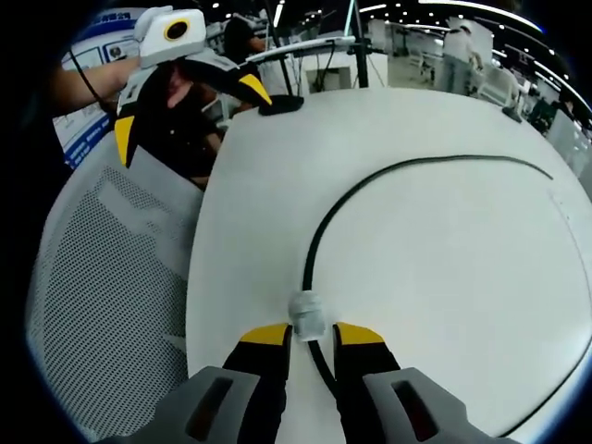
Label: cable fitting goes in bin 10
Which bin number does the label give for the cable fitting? The label says the cable fitting goes in bin 10.
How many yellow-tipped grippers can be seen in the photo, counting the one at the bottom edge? Two grippers
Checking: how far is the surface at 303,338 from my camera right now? 0.106 metres
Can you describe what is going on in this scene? A gripper with yellow-tipped jaws is at a whitish fitting on a black cable, which curves across a white tabletop. Another yellow-tipped gripper is at the upper left, near someone's arm. Behind the table is a large, brightly lit indoor space with people and equipment.
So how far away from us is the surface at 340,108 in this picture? 0.321 metres
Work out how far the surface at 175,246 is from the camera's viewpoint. 0.198 metres
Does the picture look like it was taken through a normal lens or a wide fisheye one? A wide fisheye lens, with dark corners
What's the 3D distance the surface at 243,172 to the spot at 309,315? 0.202 metres
